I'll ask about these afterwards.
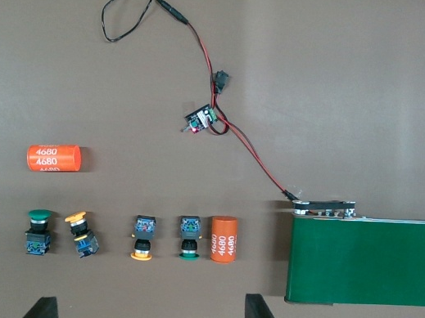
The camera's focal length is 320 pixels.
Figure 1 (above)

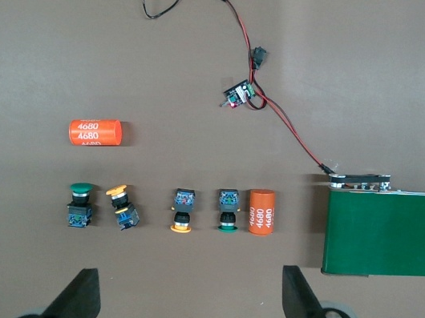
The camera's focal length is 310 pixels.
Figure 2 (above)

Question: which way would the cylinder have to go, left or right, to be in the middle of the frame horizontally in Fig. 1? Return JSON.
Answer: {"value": "right"}

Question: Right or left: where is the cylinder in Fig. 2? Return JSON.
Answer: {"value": "left"}

